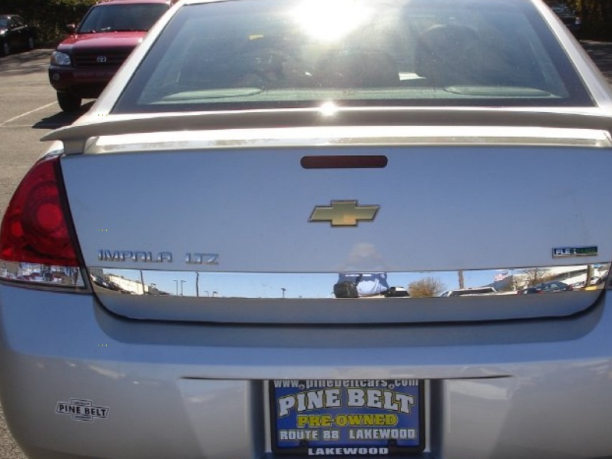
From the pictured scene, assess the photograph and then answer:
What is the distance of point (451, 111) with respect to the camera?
257 cm

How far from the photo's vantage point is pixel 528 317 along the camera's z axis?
2362 millimetres

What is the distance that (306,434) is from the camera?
7.73 feet

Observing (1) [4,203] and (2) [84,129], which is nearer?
(2) [84,129]

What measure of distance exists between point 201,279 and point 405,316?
515 millimetres

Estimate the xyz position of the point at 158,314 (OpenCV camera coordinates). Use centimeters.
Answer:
(-38, 22, 243)

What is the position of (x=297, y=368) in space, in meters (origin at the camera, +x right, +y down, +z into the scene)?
(-0.02, 0.33, 2.29)

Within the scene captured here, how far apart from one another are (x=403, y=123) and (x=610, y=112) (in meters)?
0.67

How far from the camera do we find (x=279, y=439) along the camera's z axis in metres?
2.36

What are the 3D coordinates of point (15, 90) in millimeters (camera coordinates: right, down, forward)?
(-5877, -2804, 19543)

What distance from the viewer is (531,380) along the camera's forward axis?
88.6 inches

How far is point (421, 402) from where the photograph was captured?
7.58 feet

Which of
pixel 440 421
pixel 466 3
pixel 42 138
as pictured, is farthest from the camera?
pixel 466 3

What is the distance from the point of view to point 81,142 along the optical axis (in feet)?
8.46

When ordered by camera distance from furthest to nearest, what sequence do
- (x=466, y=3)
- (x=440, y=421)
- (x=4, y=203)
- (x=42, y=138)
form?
(x=4, y=203), (x=466, y=3), (x=42, y=138), (x=440, y=421)

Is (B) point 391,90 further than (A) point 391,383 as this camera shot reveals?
Yes

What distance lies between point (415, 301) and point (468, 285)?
137 millimetres

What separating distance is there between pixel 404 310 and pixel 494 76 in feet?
3.63

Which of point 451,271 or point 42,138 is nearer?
point 451,271

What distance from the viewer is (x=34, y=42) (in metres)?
35.8

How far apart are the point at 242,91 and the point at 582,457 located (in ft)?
5.13

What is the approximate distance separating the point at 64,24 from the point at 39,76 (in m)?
18.0

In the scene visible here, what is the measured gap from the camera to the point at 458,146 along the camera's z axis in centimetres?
239
